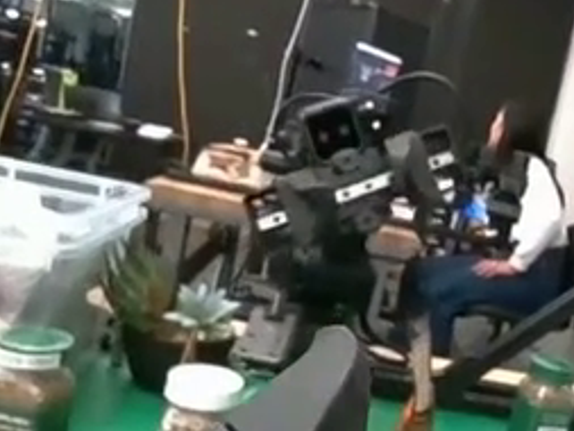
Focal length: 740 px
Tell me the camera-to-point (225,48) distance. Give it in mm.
3811 mm
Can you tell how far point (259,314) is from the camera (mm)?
952 mm
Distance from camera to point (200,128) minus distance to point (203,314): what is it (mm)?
3138 mm
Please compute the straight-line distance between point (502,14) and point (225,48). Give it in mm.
1452 mm
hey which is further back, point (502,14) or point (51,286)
Point (502,14)
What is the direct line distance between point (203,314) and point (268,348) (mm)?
150 mm
